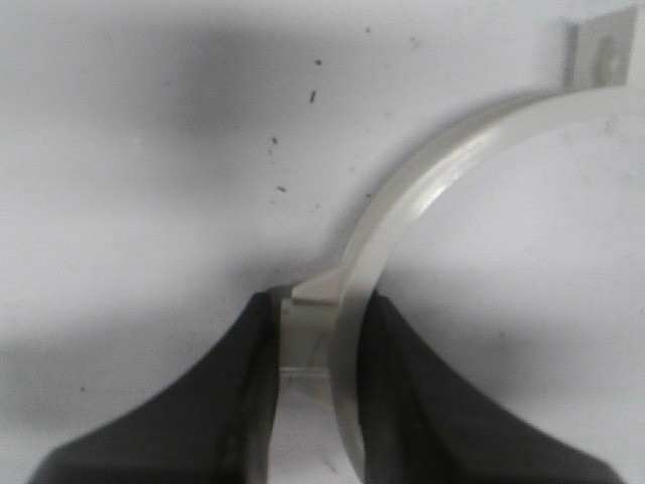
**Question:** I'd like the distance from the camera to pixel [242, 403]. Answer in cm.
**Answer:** about 7.4cm

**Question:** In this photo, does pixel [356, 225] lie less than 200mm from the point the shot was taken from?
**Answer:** yes

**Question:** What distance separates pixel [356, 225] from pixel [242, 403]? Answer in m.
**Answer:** about 0.058m

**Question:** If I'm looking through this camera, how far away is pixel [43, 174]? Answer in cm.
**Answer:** about 11.0cm

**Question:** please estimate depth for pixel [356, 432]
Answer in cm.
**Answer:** about 12.1cm

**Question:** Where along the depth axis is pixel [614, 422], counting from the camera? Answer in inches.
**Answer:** about 5.7in

